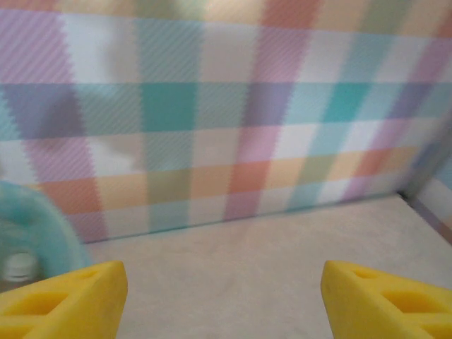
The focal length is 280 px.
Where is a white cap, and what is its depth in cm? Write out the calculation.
Position in the image: (21, 265)
Edges: (20, 252), (20, 281)
Span in the image = 281 − 252 = 29 px
Physical span ≈ 3.4 cm
Depth = focal length × physical span / span in the image = 280 × 3.4 / 29 = 32.8 cm
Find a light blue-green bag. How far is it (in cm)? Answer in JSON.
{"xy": [33, 225], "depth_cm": 28.6}
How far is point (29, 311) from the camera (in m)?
0.069
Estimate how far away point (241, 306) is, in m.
0.517
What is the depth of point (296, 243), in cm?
64.4
